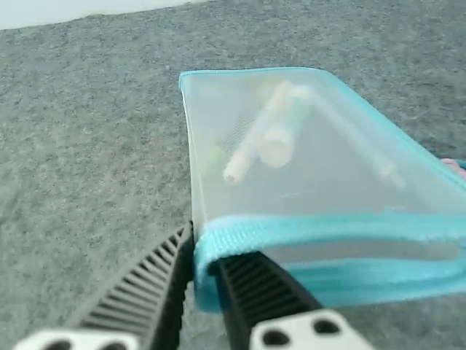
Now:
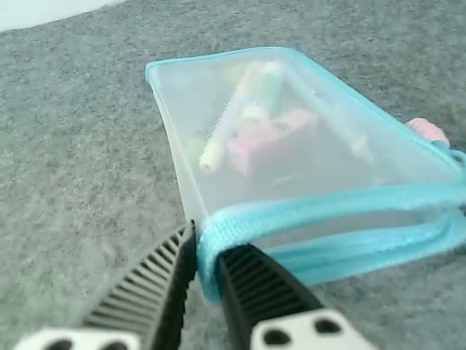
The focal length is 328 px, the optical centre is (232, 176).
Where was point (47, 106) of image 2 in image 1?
[126, 92]
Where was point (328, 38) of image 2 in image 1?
[410, 63]
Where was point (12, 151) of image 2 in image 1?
[90, 130]
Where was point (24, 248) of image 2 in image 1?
[93, 224]
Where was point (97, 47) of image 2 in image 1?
[177, 42]
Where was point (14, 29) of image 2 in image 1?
[99, 13]
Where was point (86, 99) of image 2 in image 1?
[163, 91]
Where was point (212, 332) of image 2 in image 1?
hidden
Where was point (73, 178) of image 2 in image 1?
[145, 165]
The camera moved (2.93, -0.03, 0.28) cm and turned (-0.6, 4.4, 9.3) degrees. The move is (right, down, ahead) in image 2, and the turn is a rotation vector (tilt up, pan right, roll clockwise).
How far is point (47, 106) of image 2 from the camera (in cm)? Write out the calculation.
In image 1: (126, 92)
Lens distortion: small
Without the rotation = (126, 92) rotated by (0.6, -4.4, -9.3) degrees = (84, 107)
Shift in x = 84 − 47 = 37 px
Pixels from centre = 84 − 232 = -148 px
Depth = (focal length × move right − pixels from centre × move ahead) / shift = (328 × 2.93 − (-148) × 0.28) / 37 = (961.04 − (-41.44)) / 37 = 1002.48 / 37 = 27.1 cm
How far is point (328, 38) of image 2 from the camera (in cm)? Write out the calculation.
In image 1: (410, 63)
Lens distortion: small
Without the rotation = (410, 63) rotated by (0.6, -4.4, -9.3) degrees = (359, 39)
Shift in x = 359 − 328 = 31 px
Pixels from centre = 359 − 232 = 127 px
Depth = (focal length × move right − pixels from centre × move ahead) / shift = (328 × 2.93 − 127 × 0.28) / 31 = (961.04 − 35.56) / 31 = 925.48 / 31 = 29.9 cm
